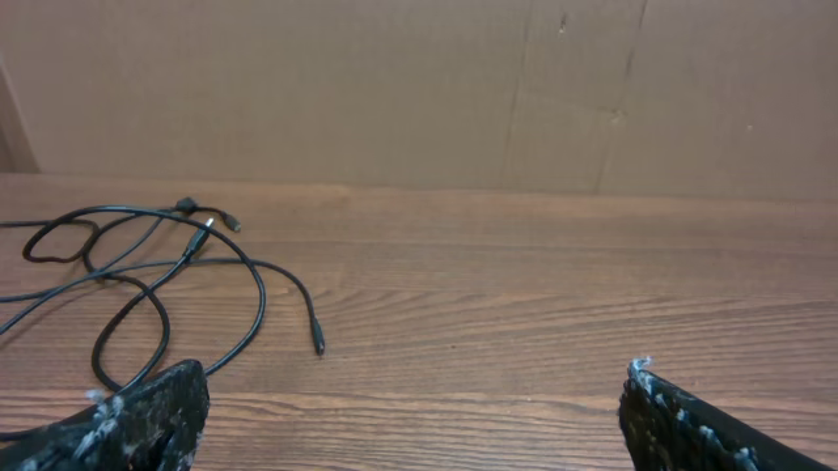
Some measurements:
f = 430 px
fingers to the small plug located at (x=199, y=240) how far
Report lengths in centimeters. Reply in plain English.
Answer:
Close to 41.9 cm.
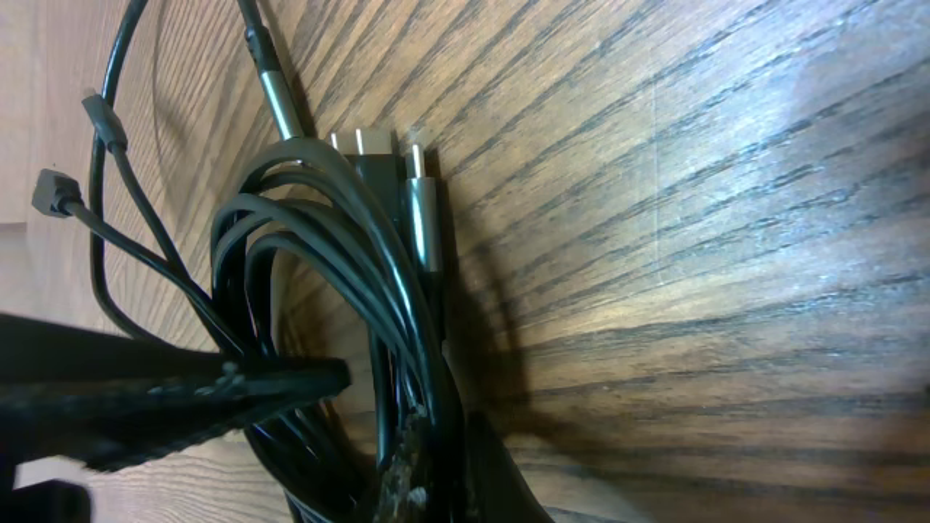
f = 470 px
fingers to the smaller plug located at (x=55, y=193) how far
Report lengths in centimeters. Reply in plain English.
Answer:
Close to 19.6 cm.
